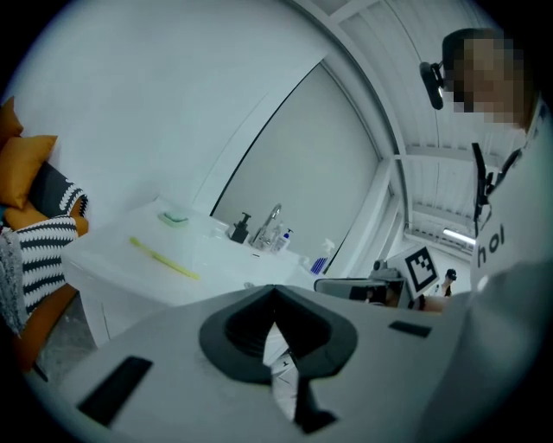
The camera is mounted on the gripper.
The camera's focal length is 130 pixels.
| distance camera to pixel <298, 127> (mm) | 859 |
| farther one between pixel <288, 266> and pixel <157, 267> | pixel <288, 266> |
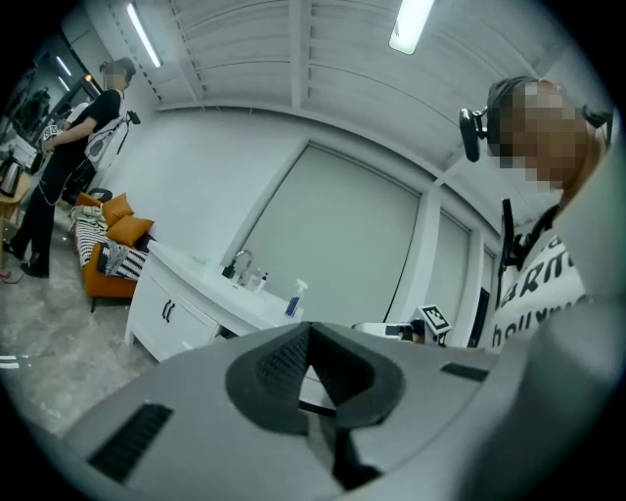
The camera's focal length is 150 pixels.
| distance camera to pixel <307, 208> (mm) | 1435 |
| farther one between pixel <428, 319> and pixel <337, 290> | pixel <337, 290> |
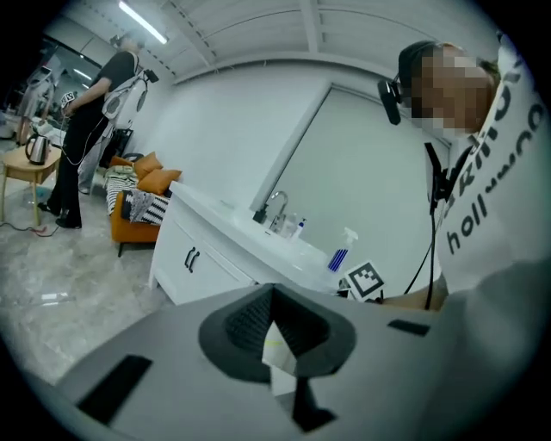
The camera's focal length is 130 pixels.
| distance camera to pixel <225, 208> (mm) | 895 |
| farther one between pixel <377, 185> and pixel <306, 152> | pixel <306, 152> |
